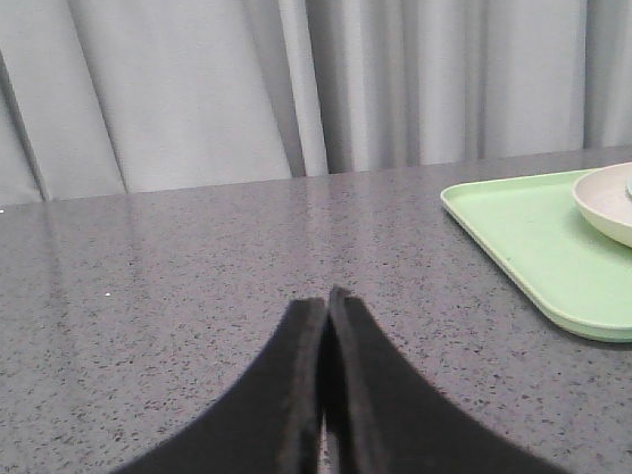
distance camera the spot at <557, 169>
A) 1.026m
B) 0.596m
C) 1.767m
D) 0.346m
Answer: B
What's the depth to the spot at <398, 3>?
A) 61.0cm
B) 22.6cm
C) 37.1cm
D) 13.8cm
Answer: A
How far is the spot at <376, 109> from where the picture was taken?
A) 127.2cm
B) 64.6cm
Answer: B
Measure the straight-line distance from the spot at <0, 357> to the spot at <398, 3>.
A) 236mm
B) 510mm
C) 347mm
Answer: B
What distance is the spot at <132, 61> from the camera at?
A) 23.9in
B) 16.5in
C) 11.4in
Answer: A
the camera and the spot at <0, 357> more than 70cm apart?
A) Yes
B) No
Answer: B
